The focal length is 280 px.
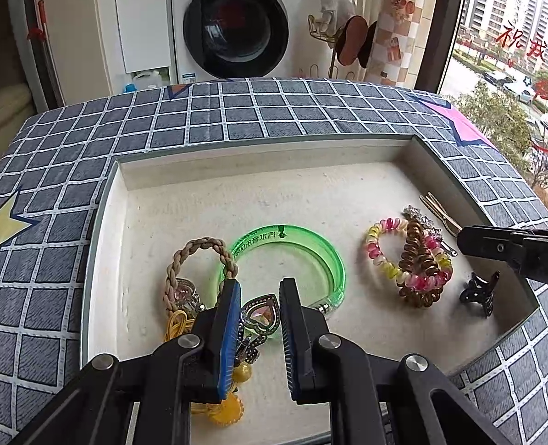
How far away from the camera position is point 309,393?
0.066 m

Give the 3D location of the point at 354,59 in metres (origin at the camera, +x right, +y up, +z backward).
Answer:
(0.360, 0.705, -1.051)

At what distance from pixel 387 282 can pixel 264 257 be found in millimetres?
88

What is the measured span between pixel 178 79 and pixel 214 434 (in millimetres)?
1461

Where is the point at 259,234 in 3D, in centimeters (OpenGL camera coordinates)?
(-1.0, -0.8, -18.9)

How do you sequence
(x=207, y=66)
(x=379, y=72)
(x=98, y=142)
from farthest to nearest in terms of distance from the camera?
(x=207, y=66) → (x=379, y=72) → (x=98, y=142)

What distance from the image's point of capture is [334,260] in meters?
0.177

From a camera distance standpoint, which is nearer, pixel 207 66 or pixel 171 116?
pixel 171 116

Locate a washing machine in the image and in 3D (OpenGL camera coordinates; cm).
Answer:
[231, 11], at (-16.7, 88.8, -94.3)

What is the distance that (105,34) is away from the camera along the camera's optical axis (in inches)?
30.52

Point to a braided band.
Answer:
[195, 256]

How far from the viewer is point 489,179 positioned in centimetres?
28.1

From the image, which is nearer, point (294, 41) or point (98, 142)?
point (98, 142)

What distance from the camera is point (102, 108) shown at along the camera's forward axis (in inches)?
13.10

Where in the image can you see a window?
[542,16]

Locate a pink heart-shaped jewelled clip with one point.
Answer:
(260, 316)

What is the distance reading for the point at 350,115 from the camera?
1.137ft

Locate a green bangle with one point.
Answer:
(317, 256)

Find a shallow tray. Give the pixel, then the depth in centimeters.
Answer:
[105, 222], 16.9 centimeters

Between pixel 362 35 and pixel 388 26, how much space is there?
0.557 ft

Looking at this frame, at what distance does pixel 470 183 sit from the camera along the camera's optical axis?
0.901 feet

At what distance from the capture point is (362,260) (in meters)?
0.194

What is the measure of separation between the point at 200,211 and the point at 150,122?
0.172 m
